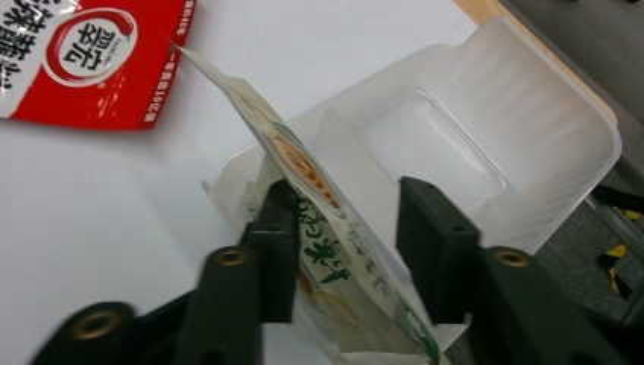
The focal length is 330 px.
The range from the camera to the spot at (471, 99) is 11.1 inches.
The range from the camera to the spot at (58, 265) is 8.0 inches.
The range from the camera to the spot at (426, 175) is 10.9 inches.
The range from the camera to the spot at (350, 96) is 11.5 inches.
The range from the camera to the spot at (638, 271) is 40.4 inches.
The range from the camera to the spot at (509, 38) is 9.2 inches.
